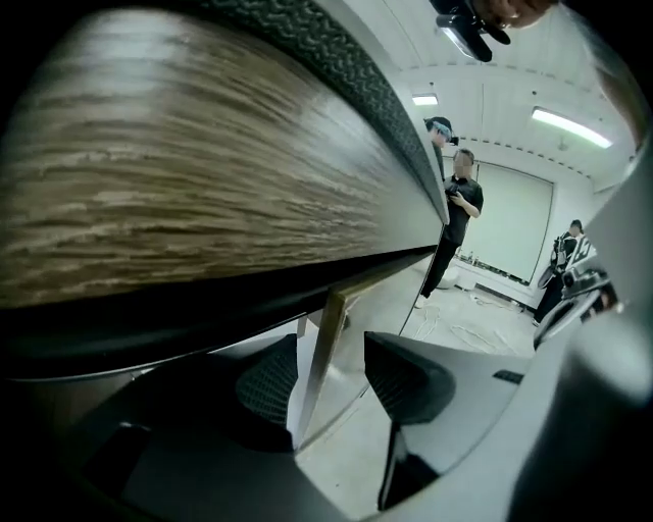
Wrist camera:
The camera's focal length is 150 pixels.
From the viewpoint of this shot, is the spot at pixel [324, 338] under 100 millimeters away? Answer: yes
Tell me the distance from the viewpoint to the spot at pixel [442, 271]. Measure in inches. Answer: 52.0 inches
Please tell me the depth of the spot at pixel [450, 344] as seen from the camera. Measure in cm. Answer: 91.3 centimeters
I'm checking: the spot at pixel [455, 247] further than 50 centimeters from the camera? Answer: yes
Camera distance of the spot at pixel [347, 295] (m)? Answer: 0.080 meters
